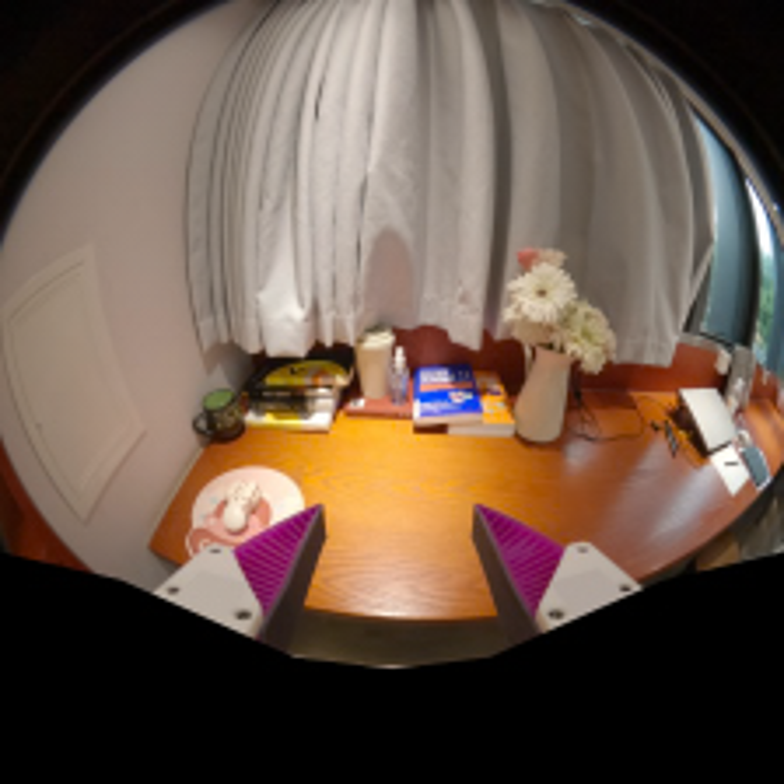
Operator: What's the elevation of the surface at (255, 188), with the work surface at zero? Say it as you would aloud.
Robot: five hundred nineteen millimetres
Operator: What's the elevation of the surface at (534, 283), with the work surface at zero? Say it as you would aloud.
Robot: three hundred thirty-eight millimetres
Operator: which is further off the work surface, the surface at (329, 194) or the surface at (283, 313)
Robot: the surface at (329, 194)
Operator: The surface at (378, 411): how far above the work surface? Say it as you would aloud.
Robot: twenty millimetres
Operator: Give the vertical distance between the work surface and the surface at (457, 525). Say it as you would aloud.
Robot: zero millimetres
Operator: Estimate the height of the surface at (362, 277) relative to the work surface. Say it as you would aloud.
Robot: three hundred twenty millimetres
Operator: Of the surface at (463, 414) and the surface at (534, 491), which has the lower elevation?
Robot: the surface at (534, 491)
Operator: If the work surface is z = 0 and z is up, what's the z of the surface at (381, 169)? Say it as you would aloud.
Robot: five hundred twenty-five millimetres
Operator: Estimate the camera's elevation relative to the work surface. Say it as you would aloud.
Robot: four hundred thirty-nine millimetres
